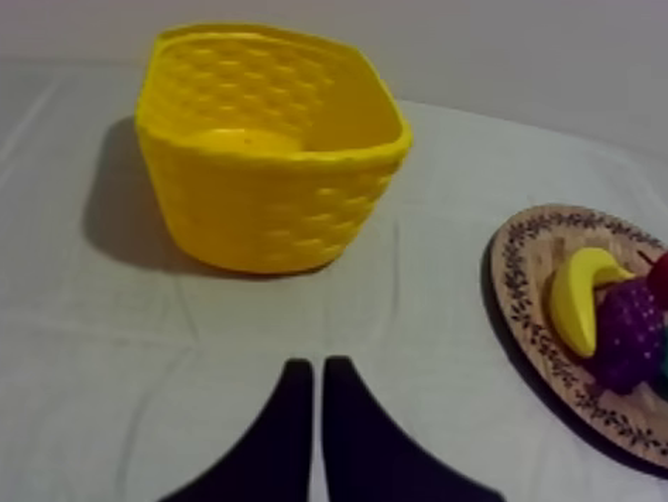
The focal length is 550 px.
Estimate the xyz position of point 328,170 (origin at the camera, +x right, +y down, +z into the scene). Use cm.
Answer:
(-0.3, -4.9, 33.1)

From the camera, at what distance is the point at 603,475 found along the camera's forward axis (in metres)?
0.321

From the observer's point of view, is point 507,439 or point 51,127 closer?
point 507,439

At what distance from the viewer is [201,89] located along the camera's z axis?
1.624ft

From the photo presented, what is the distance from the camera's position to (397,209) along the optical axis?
0.511m

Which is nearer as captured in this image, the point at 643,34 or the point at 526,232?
the point at 526,232

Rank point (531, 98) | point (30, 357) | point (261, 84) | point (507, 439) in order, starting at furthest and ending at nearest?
point (531, 98)
point (261, 84)
point (507, 439)
point (30, 357)

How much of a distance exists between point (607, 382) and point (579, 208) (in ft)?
0.831

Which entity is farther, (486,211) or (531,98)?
(531,98)

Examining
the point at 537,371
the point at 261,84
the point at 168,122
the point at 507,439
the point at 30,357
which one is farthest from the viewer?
the point at 261,84

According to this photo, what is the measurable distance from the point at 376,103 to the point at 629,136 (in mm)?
550

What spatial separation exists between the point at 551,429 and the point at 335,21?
1.701 feet

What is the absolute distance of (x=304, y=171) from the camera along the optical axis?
326 millimetres

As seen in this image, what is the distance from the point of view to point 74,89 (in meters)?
0.574

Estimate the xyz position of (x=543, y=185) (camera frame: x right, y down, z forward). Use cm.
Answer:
(24.9, -7.8, 61.6)

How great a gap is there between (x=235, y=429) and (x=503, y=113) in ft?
1.976

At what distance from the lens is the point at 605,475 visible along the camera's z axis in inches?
12.61

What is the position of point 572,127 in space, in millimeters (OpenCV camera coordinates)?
(360, -185, 754)

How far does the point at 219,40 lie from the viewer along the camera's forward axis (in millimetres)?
475

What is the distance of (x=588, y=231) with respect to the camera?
1.775 feet

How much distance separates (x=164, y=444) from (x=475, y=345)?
23.3 centimetres

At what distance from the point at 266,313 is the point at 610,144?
665 millimetres

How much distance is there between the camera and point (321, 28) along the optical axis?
0.637 meters
